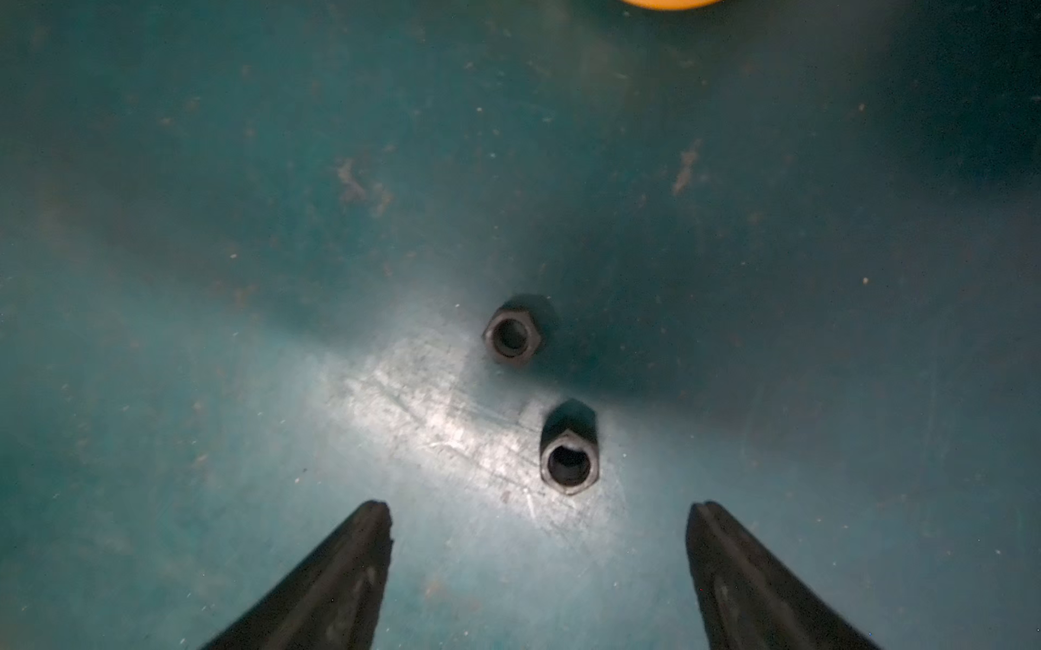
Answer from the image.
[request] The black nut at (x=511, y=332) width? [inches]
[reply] 0.7 inches
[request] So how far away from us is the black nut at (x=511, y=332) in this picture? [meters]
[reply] 0.131 meters
